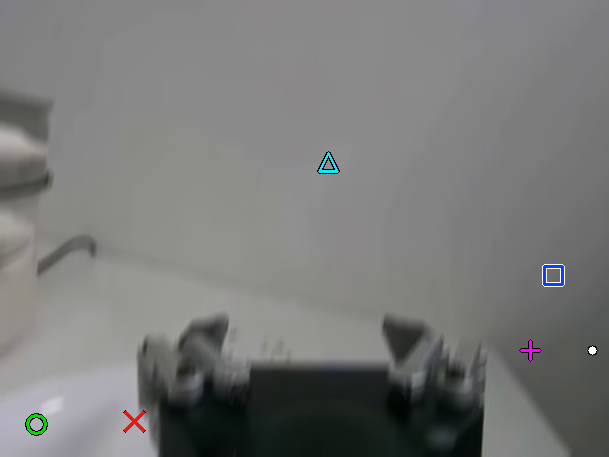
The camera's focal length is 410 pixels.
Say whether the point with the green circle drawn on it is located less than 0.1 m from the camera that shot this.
no
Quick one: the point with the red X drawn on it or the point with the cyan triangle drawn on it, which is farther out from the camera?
the point with the cyan triangle drawn on it
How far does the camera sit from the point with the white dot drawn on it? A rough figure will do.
approximately 0.57 m
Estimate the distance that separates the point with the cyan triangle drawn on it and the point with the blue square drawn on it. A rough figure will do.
approximately 0.34 m
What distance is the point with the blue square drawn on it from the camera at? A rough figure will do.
approximately 0.56 m
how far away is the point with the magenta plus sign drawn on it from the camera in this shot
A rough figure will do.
approximately 0.58 m
